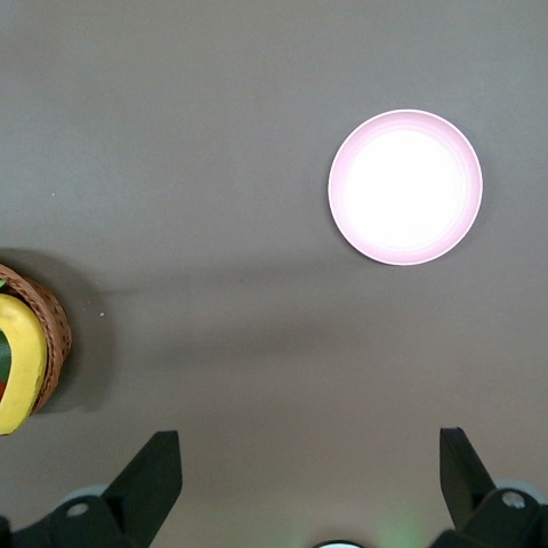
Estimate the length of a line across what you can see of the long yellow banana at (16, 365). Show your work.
Real size: about 16.2 cm
Endpoints: (3, 294), (27, 418)
Apparent size = sqrt((27 - 3)^2 + (418 - 294)^2) = 126 px
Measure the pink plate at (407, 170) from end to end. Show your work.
Real size: about 19.8 cm
Endpoints: (405, 110), (405, 264)
Apparent size = 264 - 110 = 154 px
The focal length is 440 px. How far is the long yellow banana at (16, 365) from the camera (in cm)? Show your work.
Distance from the camera = focal length * real size / apparent size = 440 * 16.2 / 126 = 56.6 cm
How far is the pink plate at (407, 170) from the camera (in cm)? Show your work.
Distance from the camera = focal length * real size / apparent size = 440 * 19.8 / 154 = 56.6 cm
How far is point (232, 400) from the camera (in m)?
0.658
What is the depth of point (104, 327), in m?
0.643
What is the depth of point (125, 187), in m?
0.604
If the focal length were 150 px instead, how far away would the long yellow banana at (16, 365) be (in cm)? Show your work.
Distance from the camera = focal length * real size / apparent size = 150 * 16.2 / 126 = 19.3 cm
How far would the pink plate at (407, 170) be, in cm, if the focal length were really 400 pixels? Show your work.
Distance from the camera = focal length * real size / apparent size = 400 * 19.8 / 154 = 51.4 cm
